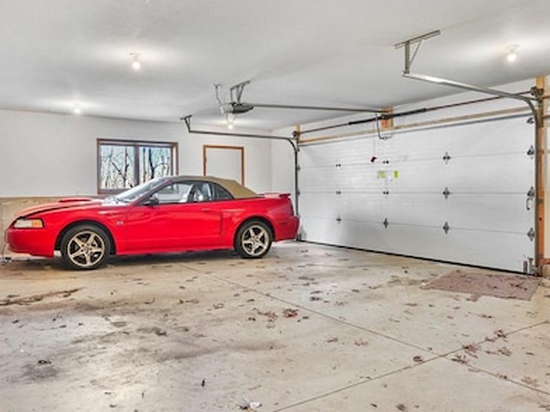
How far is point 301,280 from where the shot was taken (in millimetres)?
5137

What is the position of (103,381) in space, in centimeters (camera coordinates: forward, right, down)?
(238, -95, 97)

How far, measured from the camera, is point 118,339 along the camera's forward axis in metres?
3.05

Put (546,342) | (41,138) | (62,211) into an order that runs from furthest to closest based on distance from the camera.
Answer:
(41,138) > (62,211) > (546,342)

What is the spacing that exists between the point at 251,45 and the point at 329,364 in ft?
9.82

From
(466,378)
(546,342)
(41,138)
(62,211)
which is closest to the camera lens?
(466,378)

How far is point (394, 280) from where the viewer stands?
5193 mm

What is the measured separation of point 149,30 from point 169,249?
319 cm

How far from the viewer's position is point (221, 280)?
5.06 m

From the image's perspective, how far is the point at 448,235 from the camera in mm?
6564

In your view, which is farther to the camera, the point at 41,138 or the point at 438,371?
the point at 41,138

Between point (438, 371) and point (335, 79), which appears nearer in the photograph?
point (438, 371)

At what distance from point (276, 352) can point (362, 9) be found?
2.59m

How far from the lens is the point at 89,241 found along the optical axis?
5556 millimetres

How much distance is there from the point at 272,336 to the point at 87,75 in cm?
393

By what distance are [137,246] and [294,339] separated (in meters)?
3.41

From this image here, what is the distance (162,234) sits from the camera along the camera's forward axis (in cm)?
598

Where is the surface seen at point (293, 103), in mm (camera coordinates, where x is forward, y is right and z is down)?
(7096, 283, -1678)

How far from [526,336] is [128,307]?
318 cm

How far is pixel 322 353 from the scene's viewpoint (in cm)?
284

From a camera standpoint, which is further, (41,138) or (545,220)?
(41,138)

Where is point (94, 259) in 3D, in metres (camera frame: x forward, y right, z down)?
(5.61, -2.36, 0.70)

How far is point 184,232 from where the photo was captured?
242 inches
